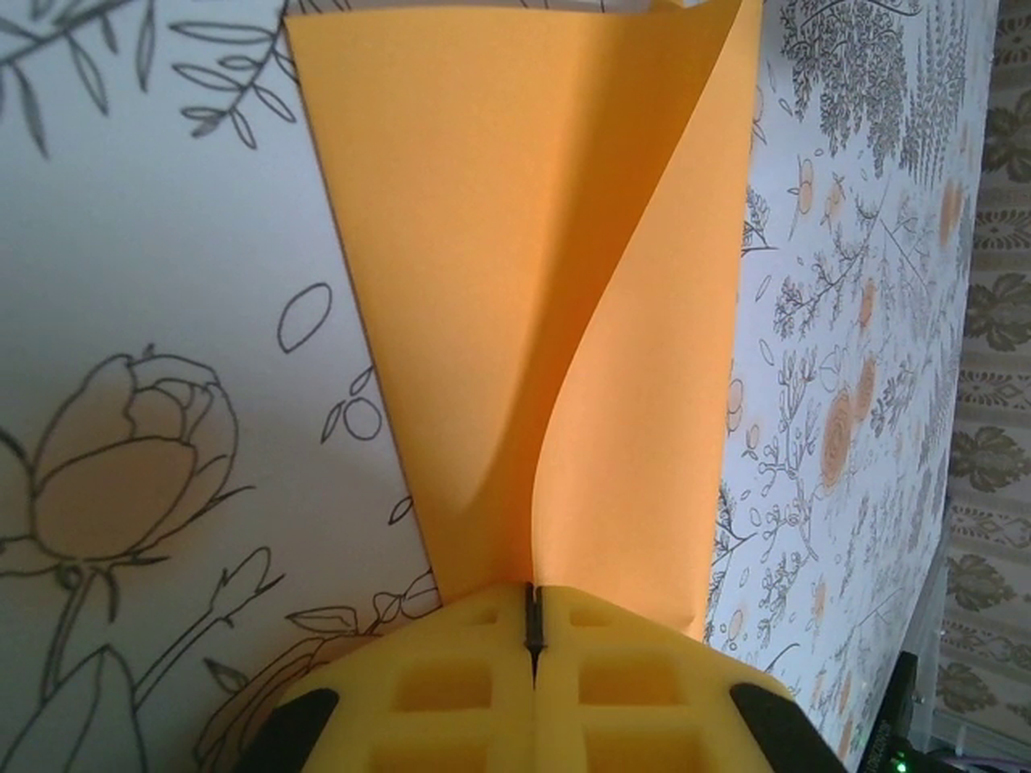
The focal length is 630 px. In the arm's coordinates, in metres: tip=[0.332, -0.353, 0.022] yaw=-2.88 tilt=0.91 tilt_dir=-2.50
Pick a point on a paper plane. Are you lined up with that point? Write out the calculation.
Paper plane: pixel (485, 242)
Where the gripper would land if lowered vertically: (506, 606)
Gap right in the picture ≈ -0.008 m
Gap up in the picture ≈ 0.054 m
Picture right, in the arm's axes = (cos(yaw), sin(yaw)) = (cos(-2.88), sin(-2.88)) = (-0.966, -0.259)
Picture up, in the arm's axes = (-sin(yaw), cos(yaw)) = (0.259, -0.966)
Move = gap right × picture right + gap up × picture up = -0.008 × (-0.966, -0.259) + 0.054 × (0.259, -0.966) = (0.022, -0.050) m
New position = tip + move = (0.332, -0.353) + (0.022, -0.050) = (0.354, -0.403) m
Distance to move = √(0.022² + (-0.050)²) = 0.055 m
Lined up (within 0.02 m)? 0.055 ≥ 0.02, so no
